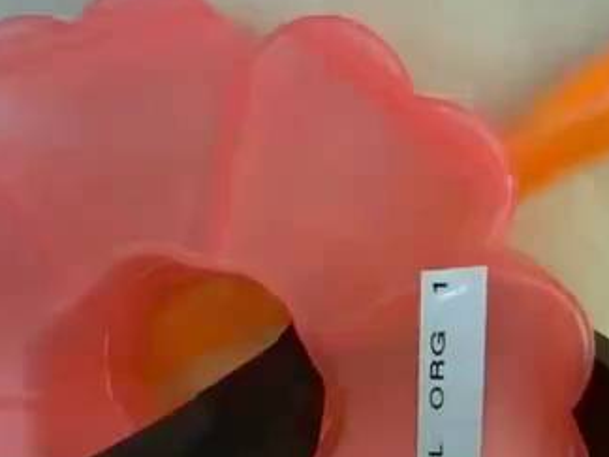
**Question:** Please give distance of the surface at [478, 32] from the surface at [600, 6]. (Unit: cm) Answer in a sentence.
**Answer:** The distance is about 2.2 centimetres.

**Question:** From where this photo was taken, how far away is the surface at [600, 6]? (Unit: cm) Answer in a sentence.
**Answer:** It's 10.2 centimetres away.

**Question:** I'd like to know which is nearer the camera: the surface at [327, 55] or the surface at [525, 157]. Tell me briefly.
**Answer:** The surface at [327, 55], by the look of it.

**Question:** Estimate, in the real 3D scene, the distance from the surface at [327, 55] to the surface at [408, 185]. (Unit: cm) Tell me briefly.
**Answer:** About 2.1 centimetres apart.

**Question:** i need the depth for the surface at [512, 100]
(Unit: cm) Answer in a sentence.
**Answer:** It's roughly 10.8 centimetres from the lens.

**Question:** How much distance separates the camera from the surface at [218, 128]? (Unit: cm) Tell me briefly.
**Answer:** About 8.6 centimetres from the camera.

